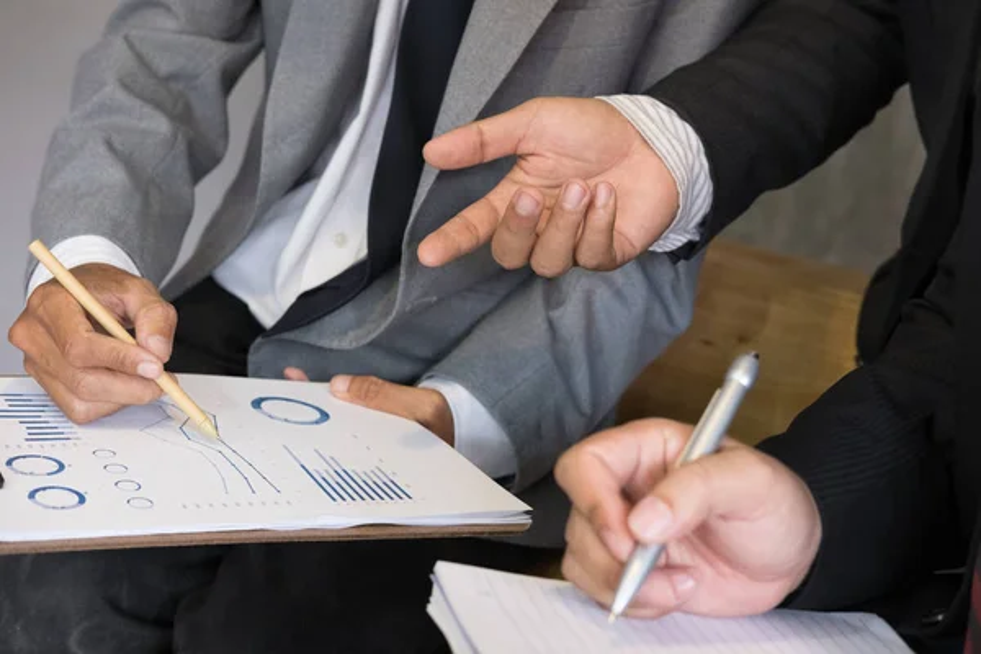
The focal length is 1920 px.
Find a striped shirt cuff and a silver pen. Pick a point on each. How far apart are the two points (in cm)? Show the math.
Striped shirt cuff: at (676, 161), depth ≈ 100.2 cm
Silver pen: at (692, 453), depth ≈ 76.9 cm
Difference in the image plane ≈ 13.8 cm
Depth difference = 100.2 − 76.9 = 23.3 cm
Distance = √(difference in the image plane² + depth difference²) = √(13.8² + 23.3²) = 27.1 cm
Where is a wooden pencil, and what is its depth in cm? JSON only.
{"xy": [118, 334], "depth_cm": 98.1}
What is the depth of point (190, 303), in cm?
122.9
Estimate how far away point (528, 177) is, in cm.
99.1
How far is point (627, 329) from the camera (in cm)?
112.1
